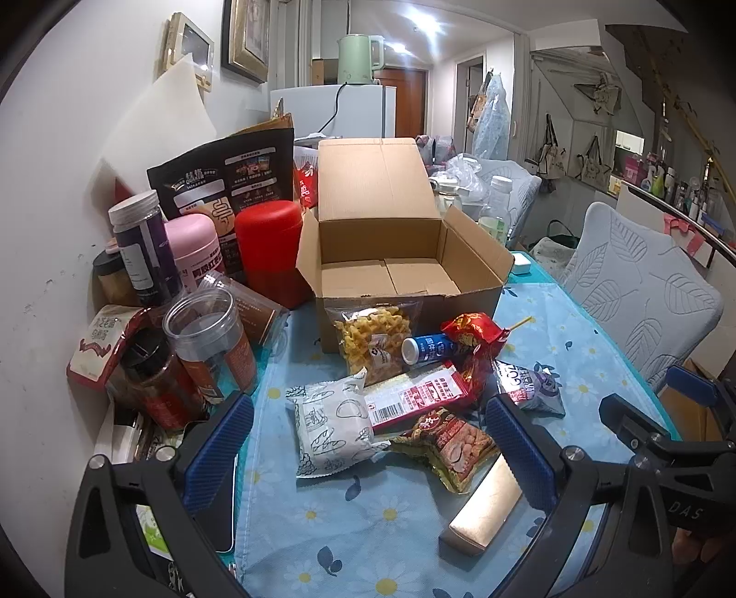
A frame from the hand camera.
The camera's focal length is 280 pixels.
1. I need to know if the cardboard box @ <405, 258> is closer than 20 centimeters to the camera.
Nope
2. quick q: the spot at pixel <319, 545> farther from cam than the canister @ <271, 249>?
Nope
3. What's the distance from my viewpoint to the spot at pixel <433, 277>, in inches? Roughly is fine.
About 20 inches
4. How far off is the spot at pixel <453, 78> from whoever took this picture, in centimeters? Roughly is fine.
About 232 centimeters
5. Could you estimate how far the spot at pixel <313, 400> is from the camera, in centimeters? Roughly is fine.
About 24 centimeters
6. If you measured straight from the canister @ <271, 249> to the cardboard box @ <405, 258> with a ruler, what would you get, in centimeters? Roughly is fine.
About 28 centimeters
